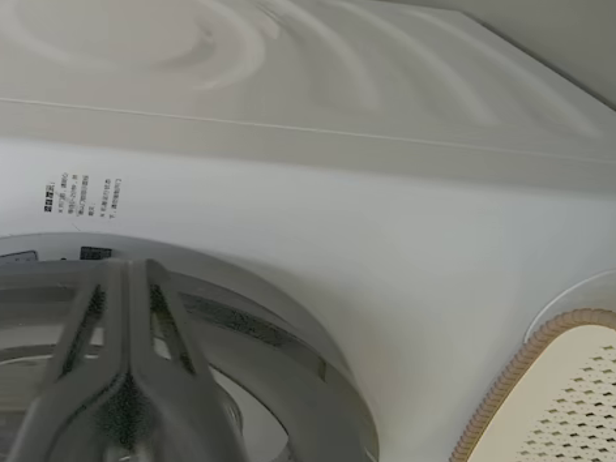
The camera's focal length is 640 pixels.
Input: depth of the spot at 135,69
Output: I'd say 46.4 cm.
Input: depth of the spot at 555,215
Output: I'd say 49.6 cm.
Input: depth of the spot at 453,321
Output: I'd say 53.7 cm.
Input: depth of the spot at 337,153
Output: I'd say 44.3 cm.
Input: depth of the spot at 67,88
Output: I'd say 41.5 cm.
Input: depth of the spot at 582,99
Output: I'd say 65.3 cm.
